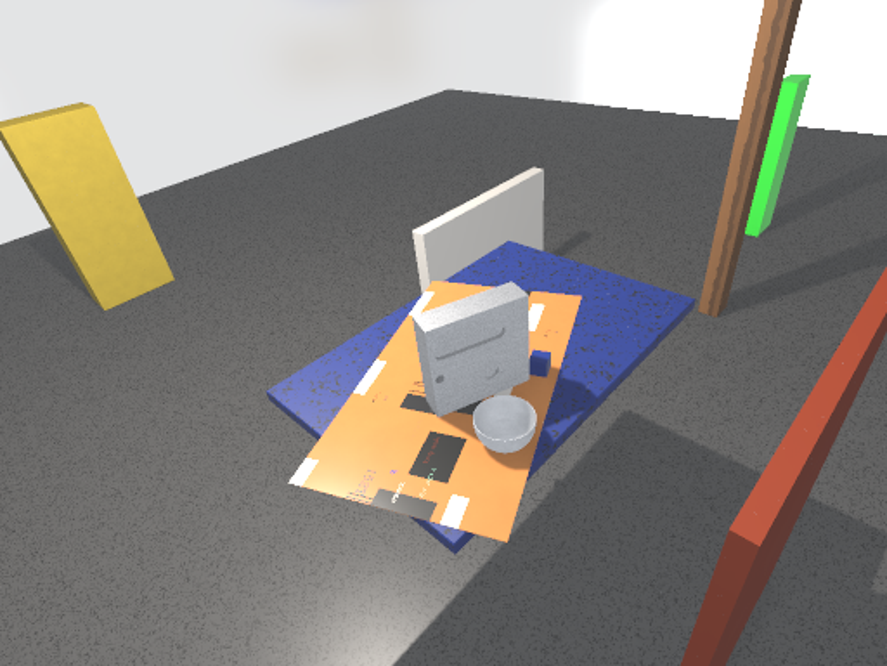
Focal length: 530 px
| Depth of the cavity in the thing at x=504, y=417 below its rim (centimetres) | 4.5 cm |
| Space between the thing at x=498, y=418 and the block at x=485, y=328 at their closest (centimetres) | 4.9 cm |
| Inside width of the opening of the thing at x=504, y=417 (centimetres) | 10.5 cm |
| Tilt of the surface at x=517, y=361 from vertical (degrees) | 0° |
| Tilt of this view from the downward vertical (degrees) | 54° |
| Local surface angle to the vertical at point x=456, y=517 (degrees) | 89° |
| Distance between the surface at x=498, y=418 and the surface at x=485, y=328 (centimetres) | 16.9 cm |
